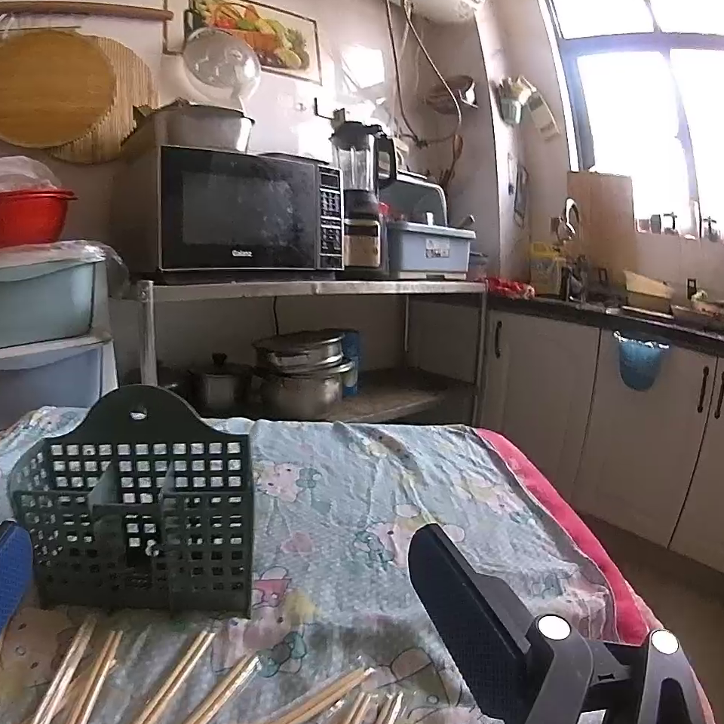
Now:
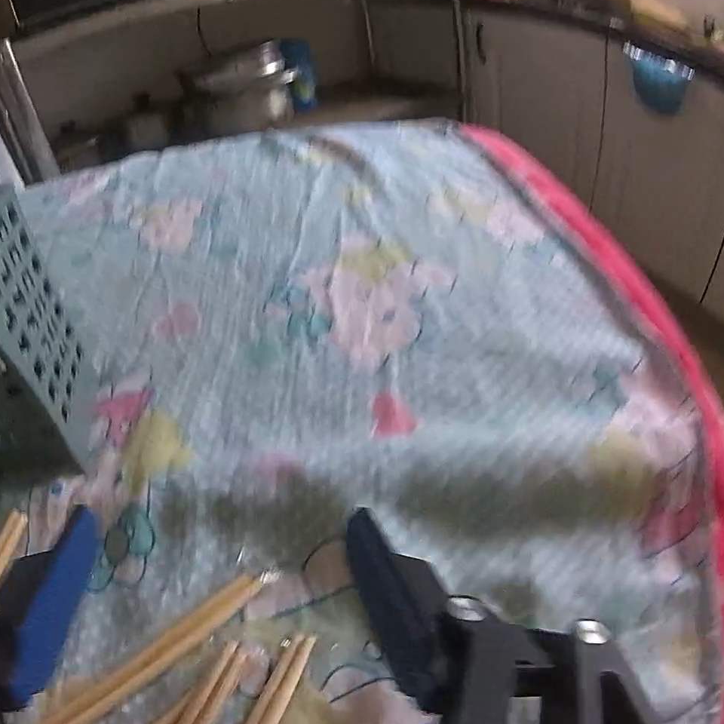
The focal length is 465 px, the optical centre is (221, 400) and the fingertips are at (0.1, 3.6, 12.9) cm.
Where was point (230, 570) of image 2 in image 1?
[351, 666]
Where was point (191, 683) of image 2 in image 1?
[337, 718]
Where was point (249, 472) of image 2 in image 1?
[361, 619]
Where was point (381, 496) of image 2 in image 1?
[431, 631]
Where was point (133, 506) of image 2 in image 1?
[293, 632]
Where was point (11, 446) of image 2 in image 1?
[206, 591]
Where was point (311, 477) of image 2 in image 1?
[396, 621]
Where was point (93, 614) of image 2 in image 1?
[267, 687]
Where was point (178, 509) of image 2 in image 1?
[322, 635]
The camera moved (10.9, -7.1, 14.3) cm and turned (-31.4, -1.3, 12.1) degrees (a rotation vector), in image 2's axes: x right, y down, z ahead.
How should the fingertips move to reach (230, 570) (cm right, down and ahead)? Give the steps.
In image 1: (351, 666)
Lens distortion: too large to triangulate
Depth ≈ 16.7 cm
Right of the camera ≈ 0.3 cm
Down from the camera ≈ 6.4 cm
From the fingertips = (right, down, depth) − fingertips = (0.3, 6.4, 16.7) − (0.1, 3.6, 12.9) = (0.2, 2.8, 3.8) cm
Between the fingers? no
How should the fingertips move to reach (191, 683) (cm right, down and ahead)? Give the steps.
In image 1: (337, 718)
Lens distortion: too large to triangulate
Depth ≈ 14.2 cm
Right of the camera ≈ -1.1 cm
Down from the camera ≈ 10.0 cm
From the fingertips = (right, down, depth) − fingertips = (-1.1, 10.0, 14.2) − (0.1, 3.6, 12.9) = (-1.2, 6.4, 1.3) cm
Between the fingers? no
